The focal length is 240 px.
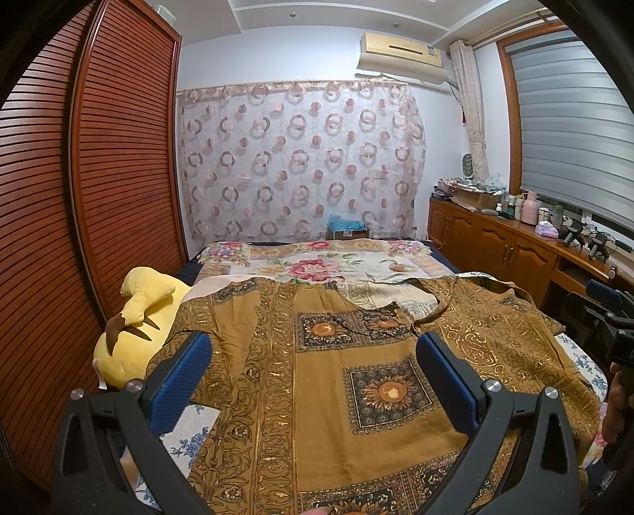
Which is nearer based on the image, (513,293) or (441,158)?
(513,293)

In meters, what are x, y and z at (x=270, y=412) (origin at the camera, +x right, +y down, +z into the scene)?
(-0.046, 0.156, 0.218)

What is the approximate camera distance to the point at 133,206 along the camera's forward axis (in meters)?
0.766

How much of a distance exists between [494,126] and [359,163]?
1361mm

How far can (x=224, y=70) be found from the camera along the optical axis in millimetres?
1592

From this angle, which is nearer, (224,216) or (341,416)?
(341,416)

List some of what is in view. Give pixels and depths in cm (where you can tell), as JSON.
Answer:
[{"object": "bed", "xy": [587, 365]}, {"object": "yellow plush toy", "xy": [135, 329], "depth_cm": 43.5}, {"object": "brown patterned garment", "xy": [317, 376], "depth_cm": 27.4}]

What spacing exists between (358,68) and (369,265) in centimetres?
179.0

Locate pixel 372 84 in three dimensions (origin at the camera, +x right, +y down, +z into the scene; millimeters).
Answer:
(527, -1627, 1725)

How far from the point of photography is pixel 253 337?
0.306 metres

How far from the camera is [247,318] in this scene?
33.2 centimetres

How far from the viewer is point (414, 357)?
289 millimetres

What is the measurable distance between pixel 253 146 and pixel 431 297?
6.457 ft

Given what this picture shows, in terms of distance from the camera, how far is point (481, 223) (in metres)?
1.478

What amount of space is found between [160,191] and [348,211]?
5.314ft

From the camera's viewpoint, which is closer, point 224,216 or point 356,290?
point 356,290

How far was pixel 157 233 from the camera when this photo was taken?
0.965m

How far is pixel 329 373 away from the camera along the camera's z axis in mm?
280
